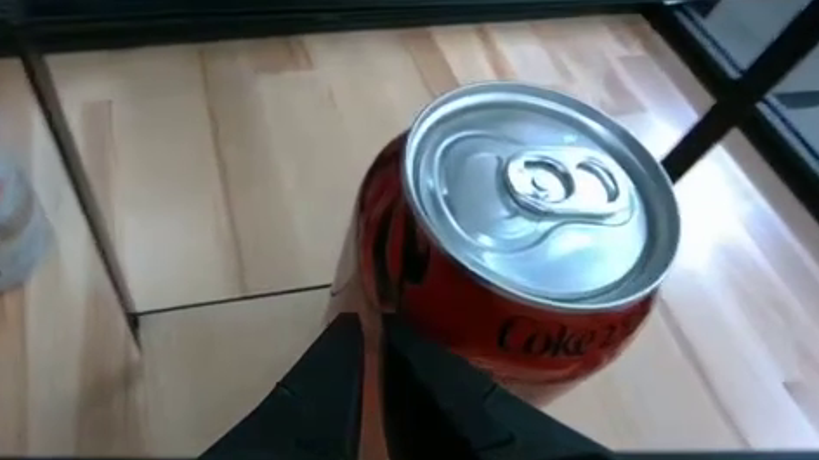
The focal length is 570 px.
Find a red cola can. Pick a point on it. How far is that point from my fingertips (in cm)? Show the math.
Where the fingertips would meet: at (380, 341), depth ≈ 10.9 cm
Red cola can: at (512, 238), depth ≈ 10.8 cm
Forward = object depth - fingertip depth = 10.8 - 10.9 = -0.1 cm
Right of the fingertips ≈ 2.5 cm
Down from the fingertips ≈ -2.0 cm
Distance = √(forward² + right² + down²) = √((-0.1)² + 2.5² + (-2.0)²) = 3.2 cm
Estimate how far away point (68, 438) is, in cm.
22.9
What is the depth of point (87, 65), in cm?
34.6
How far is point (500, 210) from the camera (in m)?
0.111
